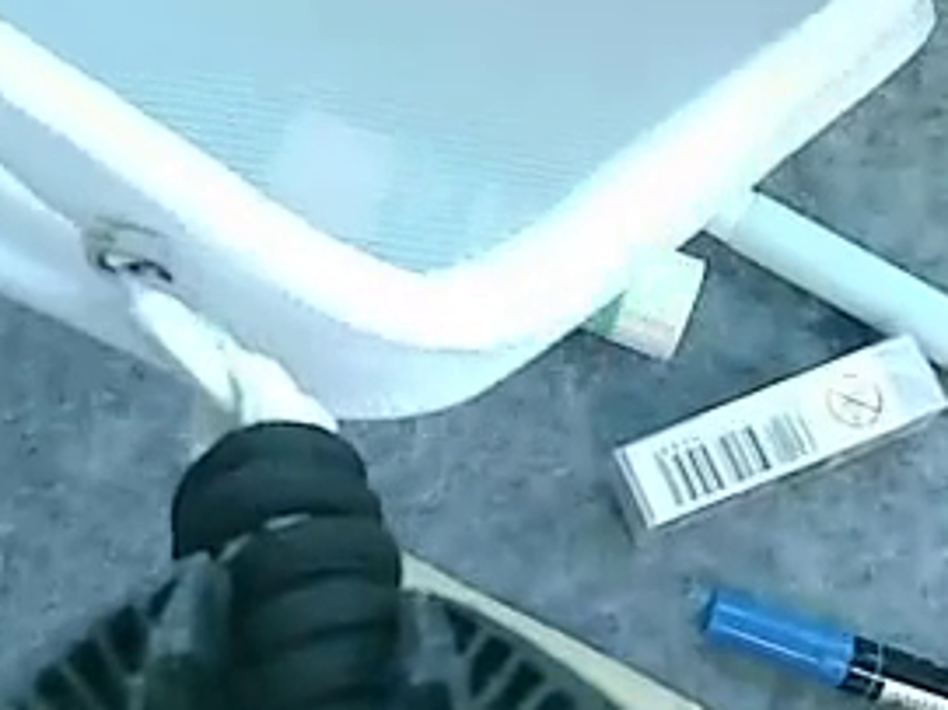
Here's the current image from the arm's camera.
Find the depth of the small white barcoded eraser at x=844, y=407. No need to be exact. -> 28 centimeters
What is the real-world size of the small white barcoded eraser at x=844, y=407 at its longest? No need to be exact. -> 6 centimeters
